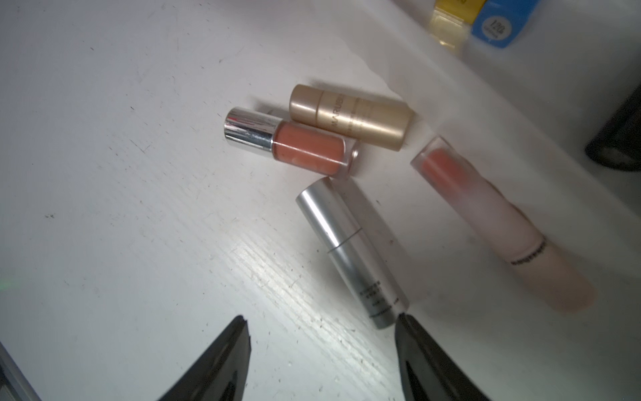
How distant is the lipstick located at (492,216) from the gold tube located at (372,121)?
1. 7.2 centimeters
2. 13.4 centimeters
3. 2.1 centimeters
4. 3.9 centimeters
1. 7.2 centimeters
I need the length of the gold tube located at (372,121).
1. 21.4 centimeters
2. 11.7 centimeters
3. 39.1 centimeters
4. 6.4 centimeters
4. 6.4 centimeters
